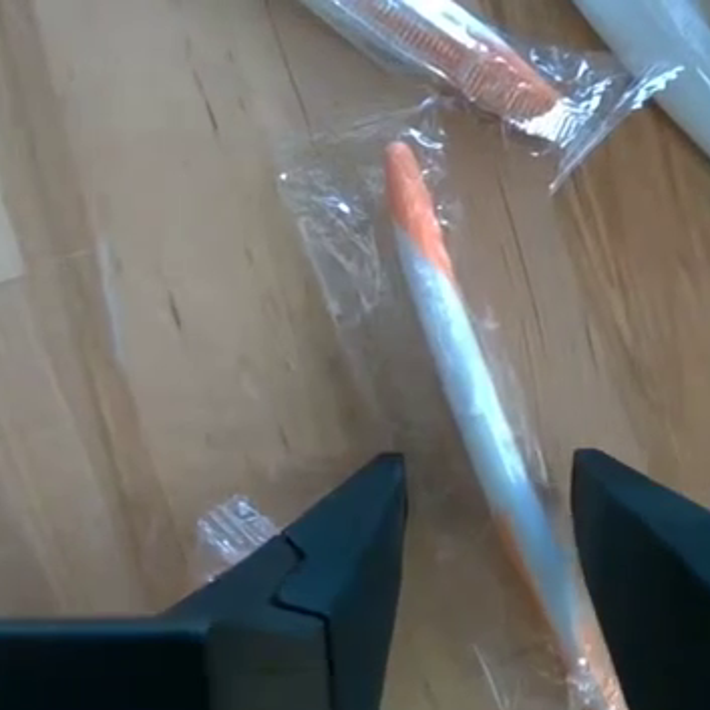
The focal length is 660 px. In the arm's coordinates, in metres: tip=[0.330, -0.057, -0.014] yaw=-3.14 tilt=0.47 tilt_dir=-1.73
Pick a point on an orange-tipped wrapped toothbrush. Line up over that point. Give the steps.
Orange-tipped wrapped toothbrush: at (453, 332)
Going straight down, the gripper lands at: (500, 473)
Offset right in the picture ≈ -0.008 m
Offset up in the picture ≈ 0.024 m
Picture right, in the arm's axes = (cos(yaw), sin(yaw)) = (cos(-3.14), sin(-3.14)) = (-1.000, -0.002)
Picture up, in the arm's axes = (-sin(yaw), cos(yaw)) = (0.002, -1.000)
Move = offset right × picture right + offset up × picture up = -0.008 × (-1.000, -0.002) + 0.024 × (0.002, -1.000) = (0.008, -0.024) m
New position = tip + move = (0.330, -0.057) + (0.008, -0.024) = (0.338, -0.081) m
Length of the move = √(0.008² + (-0.024)²) = 0.025 m
Lined up to begin with (within 0.02 m)? 0.025 ≥ 0.02, so no
